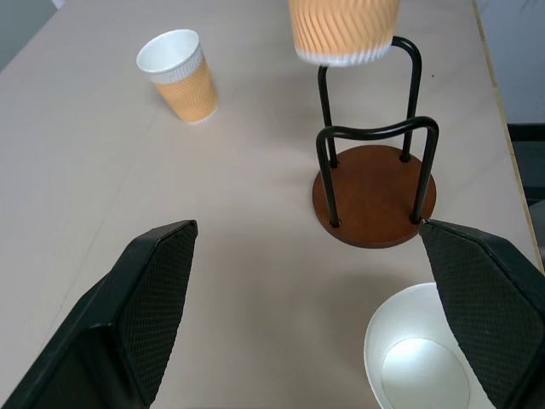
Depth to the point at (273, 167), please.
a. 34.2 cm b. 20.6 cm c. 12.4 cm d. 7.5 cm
a

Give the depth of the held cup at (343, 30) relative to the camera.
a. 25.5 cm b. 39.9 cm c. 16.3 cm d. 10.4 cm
c

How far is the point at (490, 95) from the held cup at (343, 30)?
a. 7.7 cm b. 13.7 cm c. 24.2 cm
c

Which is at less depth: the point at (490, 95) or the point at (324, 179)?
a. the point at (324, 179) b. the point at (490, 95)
a

